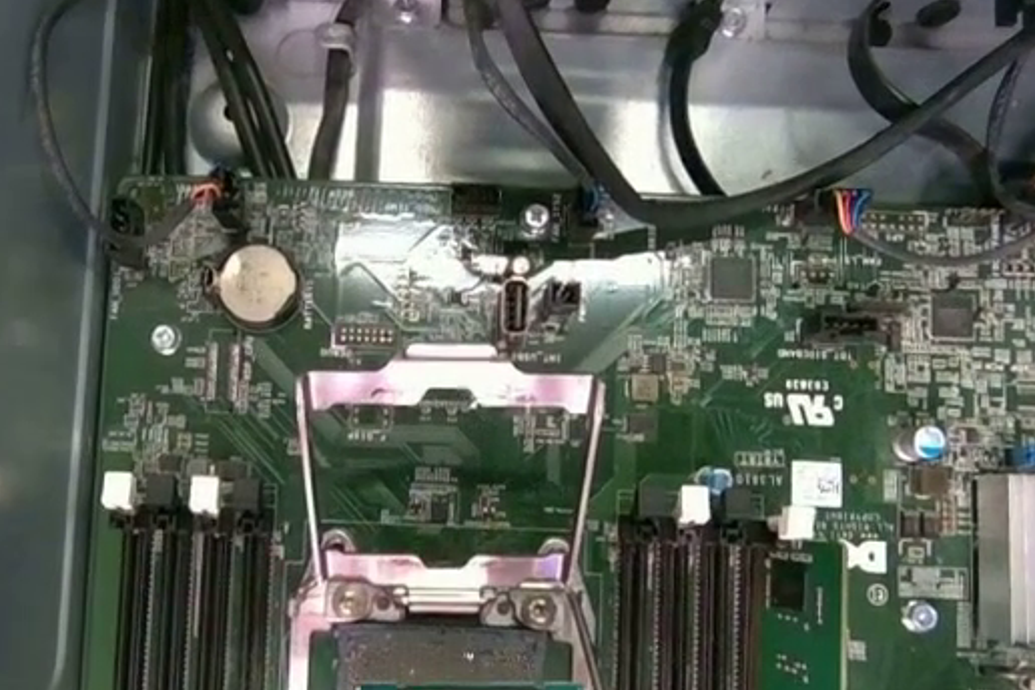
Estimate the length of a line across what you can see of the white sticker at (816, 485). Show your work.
Real span ≈ 1.3 cm
Edge pixels: (791, 485), (841, 485)
Span in pixels = 841 − 791 = 50 px
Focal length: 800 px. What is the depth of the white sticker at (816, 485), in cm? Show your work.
Distance = focal length × real span ÷ span in pixels = 800 × 1.3 ÷ 50 = 20.8 cm
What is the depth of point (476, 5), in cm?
22.2
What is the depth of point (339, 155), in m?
0.225
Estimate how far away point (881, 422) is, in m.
0.204
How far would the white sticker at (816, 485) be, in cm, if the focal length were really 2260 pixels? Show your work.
Distance = focal length × real span ÷ span in pixels = 2260 × 1.3 ÷ 50 = 58.8 cm
